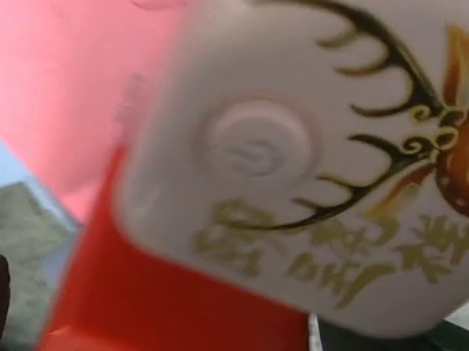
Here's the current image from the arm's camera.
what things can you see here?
a white printed device, something red, a pink surface
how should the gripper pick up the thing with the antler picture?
hold it gently by its sides and keep clear of the button.
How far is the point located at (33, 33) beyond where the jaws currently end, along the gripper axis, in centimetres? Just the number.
3.0
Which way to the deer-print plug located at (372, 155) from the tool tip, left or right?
right
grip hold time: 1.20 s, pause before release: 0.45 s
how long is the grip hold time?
1.20 s
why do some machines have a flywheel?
it stores spinning energy so the machine runs more smoothly.
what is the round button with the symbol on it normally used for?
switching something on or off
